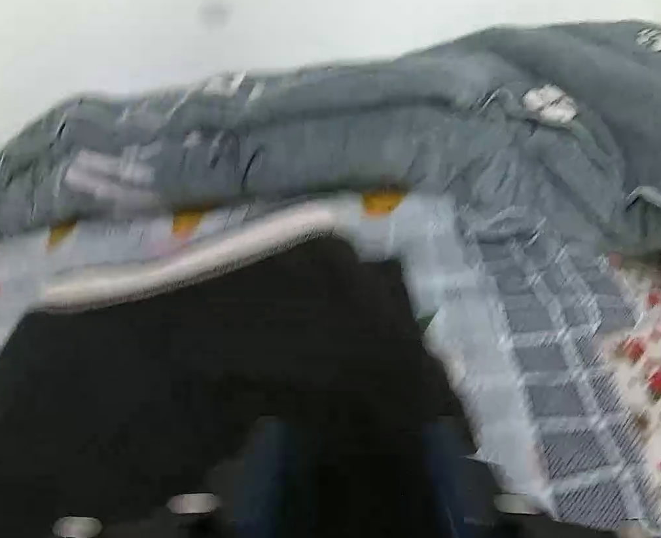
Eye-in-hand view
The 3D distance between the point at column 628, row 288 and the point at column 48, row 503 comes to 0.447 m.
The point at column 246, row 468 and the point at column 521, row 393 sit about 0.173 m from each other.
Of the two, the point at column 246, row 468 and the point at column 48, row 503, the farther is the point at column 48, row 503.
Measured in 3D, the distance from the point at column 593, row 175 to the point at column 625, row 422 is 0.280 m.
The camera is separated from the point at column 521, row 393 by 0.200 m.
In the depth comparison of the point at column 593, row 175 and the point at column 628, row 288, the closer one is the point at column 628, row 288.
